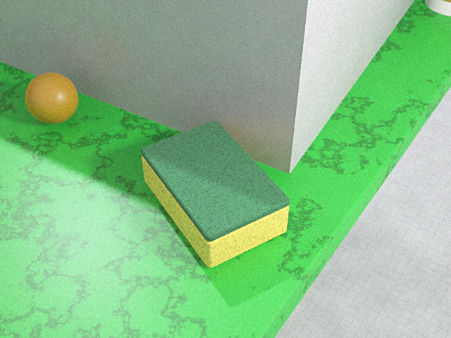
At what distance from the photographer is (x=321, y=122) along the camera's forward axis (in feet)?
1.686

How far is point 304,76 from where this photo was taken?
0.425 metres

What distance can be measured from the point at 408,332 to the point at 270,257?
90.2cm

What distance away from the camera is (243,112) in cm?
46.6

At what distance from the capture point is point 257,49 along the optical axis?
422 mm

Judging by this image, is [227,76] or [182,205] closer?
[182,205]

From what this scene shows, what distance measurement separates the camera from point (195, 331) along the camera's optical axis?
0.381 metres

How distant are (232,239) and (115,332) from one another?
9.5cm

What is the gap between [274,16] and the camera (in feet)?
1.307

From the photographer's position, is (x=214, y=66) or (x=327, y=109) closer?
(x=214, y=66)

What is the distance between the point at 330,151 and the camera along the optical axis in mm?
501

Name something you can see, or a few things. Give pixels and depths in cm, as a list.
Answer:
- ball [51,98]: 49.5 cm

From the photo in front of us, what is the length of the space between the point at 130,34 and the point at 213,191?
14.8 centimetres

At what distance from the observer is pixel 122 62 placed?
501 mm

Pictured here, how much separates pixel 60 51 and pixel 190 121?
5.33 inches

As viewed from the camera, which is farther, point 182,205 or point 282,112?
point 282,112

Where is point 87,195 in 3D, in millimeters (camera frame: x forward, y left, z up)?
(464, 104, -20)

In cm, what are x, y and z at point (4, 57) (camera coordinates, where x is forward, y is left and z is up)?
(58.4, 21.0, 10.6)
